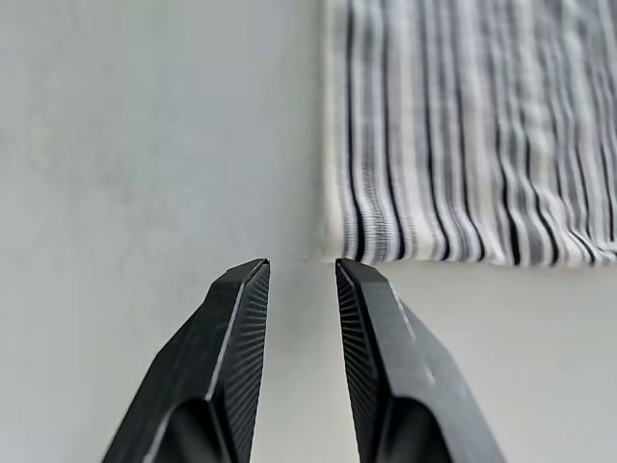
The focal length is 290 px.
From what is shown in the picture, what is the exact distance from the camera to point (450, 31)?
12.4 cm

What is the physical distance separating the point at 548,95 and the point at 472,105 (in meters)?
0.044

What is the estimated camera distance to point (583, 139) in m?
0.137

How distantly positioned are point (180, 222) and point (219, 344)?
72mm

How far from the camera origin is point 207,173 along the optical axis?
0.382ft

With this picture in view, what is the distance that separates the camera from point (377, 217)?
4.47 inches

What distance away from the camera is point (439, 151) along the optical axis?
0.404 feet

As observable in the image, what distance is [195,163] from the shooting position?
116 mm

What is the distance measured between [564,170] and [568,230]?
28mm

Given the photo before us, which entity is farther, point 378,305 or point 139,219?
point 139,219

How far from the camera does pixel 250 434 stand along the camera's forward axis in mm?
70

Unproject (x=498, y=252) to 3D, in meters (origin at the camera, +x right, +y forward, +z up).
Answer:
(0.084, 0.128, -0.001)

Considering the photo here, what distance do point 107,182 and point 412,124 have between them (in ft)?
0.406

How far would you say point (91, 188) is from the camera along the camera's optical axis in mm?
113

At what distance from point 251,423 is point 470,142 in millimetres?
135

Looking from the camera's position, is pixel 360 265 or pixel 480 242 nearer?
pixel 360 265

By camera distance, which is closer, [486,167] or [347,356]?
[347,356]

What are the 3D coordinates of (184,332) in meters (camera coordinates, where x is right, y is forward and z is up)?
(-0.026, 0.062, -0.017)

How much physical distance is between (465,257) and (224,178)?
105 mm

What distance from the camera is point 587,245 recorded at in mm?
135

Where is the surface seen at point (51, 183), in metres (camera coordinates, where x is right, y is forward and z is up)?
(-0.096, 0.110, 0.025)
